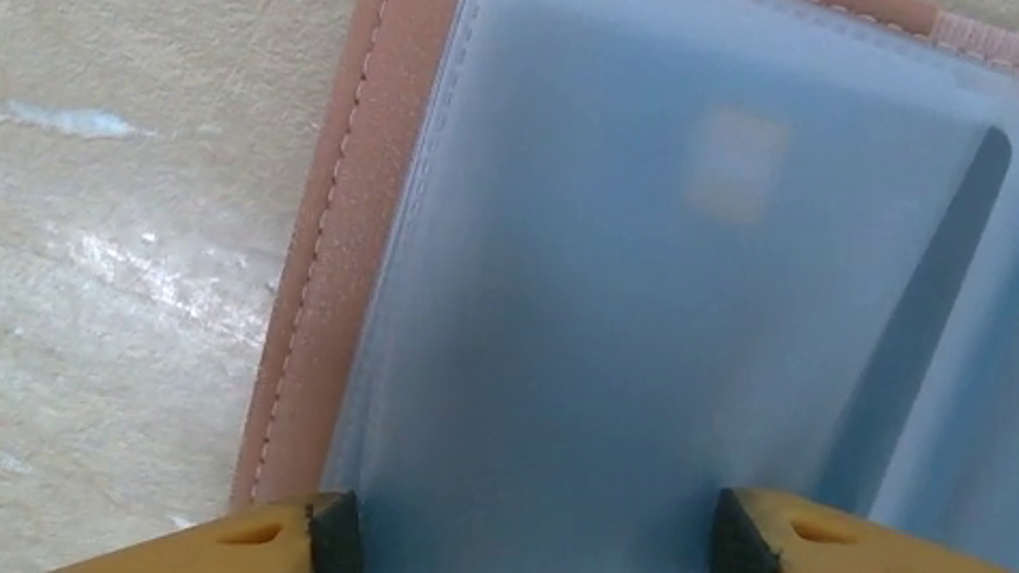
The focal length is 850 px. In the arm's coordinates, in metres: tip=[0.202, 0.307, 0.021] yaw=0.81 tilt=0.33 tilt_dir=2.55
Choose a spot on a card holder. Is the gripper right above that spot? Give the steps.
Card holder: at (333, 252)
Going straight down, the gripper lands at: (537, 527)
Gap right in the picture: about -0.025 m
Gap up in the picture: about 0.029 m
Picture right, in the arm's axes = (cos(yaw), sin(yaw)) = (cos(0.81), sin(0.81)) = (0.689, 0.724)
Picture up, in the arm's axes = (-sin(yaw), cos(yaw)) = (-0.724, 0.689)
Move = gap right * picture right + gap up * picture up = -0.025 * (0.689, 0.724) + 0.029 * (-0.724, 0.689) = (-0.038, 0.002) m
Goal = tip + move = (0.202, 0.307) + (-0.038, 0.002) = (0.164, 0.309) m
Length of the move = sqrt((-0.038)^2 + 0.002^2) = 0.038 m
Lined up (within 0.02 m)? 0.038 >= 0.02, so no
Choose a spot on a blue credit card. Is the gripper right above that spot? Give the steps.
Blue credit card: at (709, 273)
Going straight down, the gripper lands at: (537, 527)
Gap right in the picture: about 0.018 m
Gap up in the picture: about 0.029 m
Picture right, in the arm's axes = (cos(yaw), sin(yaw)) = (cos(0.81), sin(0.81)) = (0.689, 0.724)
Picture up, in the arm's axes = (-sin(yaw), cos(yaw)) = (-0.724, 0.689)
Move = gap right * picture right + gap up * picture up = 0.018 * (0.689, 0.724) + 0.029 * (-0.724, 0.689) = (-0.009, 0.033) m
Goal = tip + move = (0.202, 0.307) + (-0.009, 0.033) = (0.193, 0.340) m
Length of the move = sqrt((-0.009)^2 + 0.033^2) = 0.034 m
Lined up (within 0.02 m)? 0.034 >= 0.02, so no
